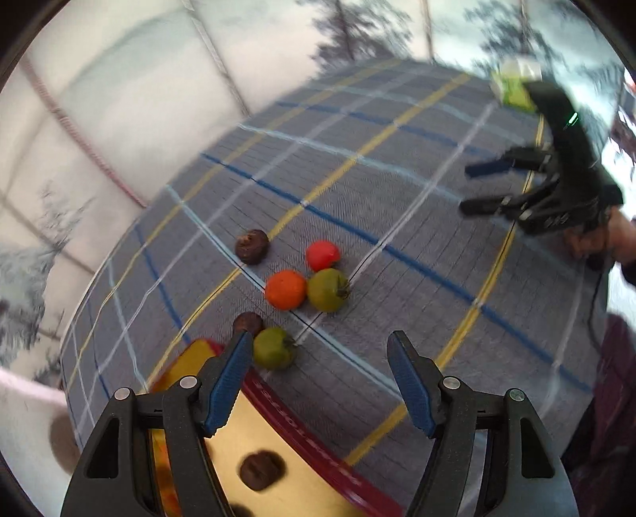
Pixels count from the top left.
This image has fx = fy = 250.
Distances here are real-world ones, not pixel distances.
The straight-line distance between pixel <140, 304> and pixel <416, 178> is 420 millimeters.
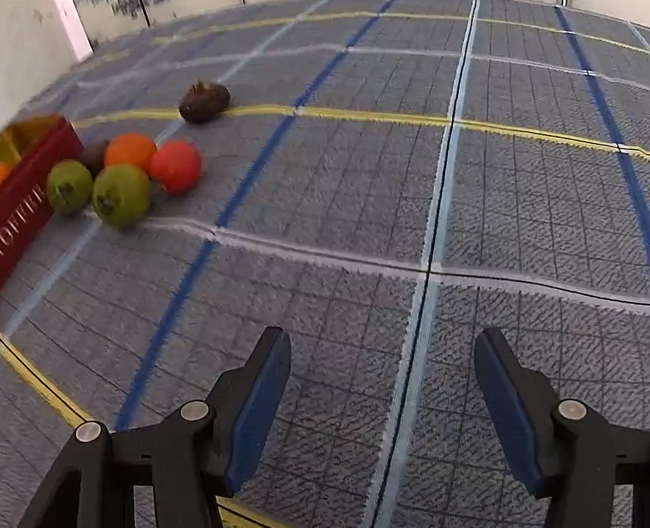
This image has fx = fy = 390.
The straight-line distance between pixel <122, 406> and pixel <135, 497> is 39 millimeters.
